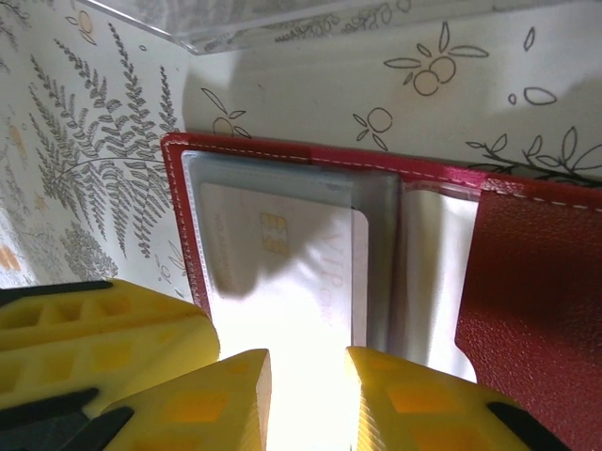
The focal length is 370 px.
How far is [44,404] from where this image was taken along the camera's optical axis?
0.08 meters

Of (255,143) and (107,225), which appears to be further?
(107,225)

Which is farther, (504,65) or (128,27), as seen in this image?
(128,27)

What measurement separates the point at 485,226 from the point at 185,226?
0.11m

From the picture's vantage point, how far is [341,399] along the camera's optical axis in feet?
0.36

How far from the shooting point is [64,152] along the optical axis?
187 millimetres

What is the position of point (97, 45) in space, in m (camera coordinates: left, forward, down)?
(0.076, 0.134, -0.067)

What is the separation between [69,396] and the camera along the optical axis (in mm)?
81

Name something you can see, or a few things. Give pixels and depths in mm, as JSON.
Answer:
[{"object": "credit card", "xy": [283, 272], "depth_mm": 101}, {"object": "card holder", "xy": [527, 282], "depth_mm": 71}]

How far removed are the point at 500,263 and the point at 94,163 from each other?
17.4cm

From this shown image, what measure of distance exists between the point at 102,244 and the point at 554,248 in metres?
0.21

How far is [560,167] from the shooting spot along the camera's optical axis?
0.07 m

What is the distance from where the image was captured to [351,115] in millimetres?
87

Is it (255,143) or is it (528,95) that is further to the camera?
(255,143)

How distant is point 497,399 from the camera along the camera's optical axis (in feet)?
0.21

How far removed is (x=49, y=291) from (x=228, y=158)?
72mm

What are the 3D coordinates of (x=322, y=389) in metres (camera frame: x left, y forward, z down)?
(-0.006, 0.114, 0.051)

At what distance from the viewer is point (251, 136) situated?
0.353 feet
